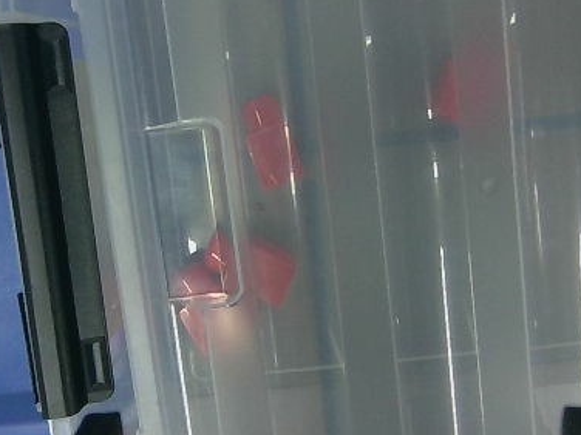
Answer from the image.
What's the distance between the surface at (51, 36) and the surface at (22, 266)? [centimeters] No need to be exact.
Around 10 cm, point to point.
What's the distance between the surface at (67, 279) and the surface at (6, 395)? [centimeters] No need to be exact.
Around 23 cm, point to point.
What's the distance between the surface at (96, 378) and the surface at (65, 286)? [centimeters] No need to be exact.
Around 5 cm, point to point.
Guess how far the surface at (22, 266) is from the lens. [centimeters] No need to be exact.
The camera is 32 cm from the surface at (22, 266).
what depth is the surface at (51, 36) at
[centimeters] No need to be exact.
It's about 31 cm away.
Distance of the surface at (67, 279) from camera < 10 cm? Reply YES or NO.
NO
